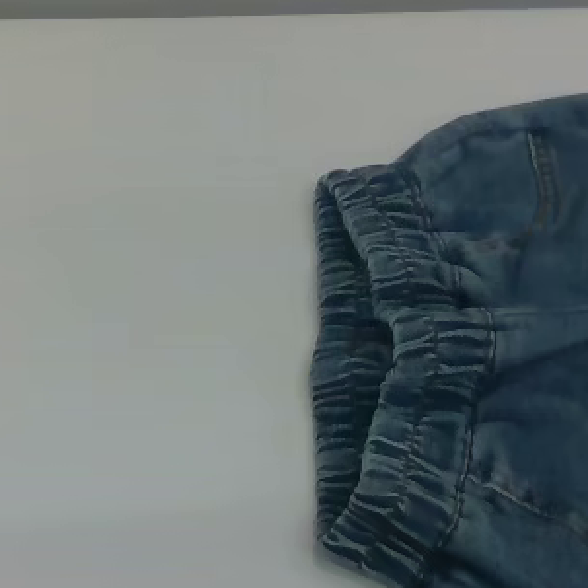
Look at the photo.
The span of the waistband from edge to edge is 8 cm.
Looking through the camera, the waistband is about 50 cm away.
